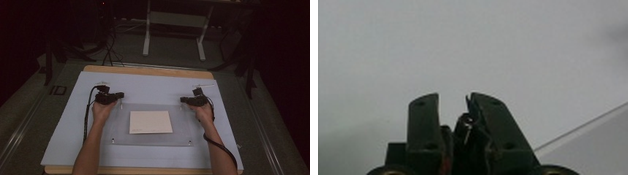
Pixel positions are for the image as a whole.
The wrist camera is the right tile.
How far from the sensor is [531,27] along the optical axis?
0.286 meters

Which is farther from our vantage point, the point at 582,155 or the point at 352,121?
the point at 582,155

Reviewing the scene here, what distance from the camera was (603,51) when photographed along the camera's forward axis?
0.327 meters

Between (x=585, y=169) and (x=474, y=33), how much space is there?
0.110m

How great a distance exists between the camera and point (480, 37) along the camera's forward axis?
0.241 m

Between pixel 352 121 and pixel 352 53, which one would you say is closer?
pixel 352 121

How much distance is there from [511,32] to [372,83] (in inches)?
5.15

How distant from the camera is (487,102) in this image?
0.098 m

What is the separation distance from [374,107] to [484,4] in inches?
5.72

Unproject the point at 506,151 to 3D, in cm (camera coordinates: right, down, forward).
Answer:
(0.7, 1.4, 7.6)

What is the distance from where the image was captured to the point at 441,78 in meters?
0.195

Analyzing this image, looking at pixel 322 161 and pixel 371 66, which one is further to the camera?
pixel 371 66

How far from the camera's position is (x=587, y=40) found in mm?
324

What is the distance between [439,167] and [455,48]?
0.150 metres

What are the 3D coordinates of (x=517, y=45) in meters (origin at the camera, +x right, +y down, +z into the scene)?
(0.031, -0.030, 0.259)

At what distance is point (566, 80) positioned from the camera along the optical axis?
26.3 cm

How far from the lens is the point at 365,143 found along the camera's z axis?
143 millimetres
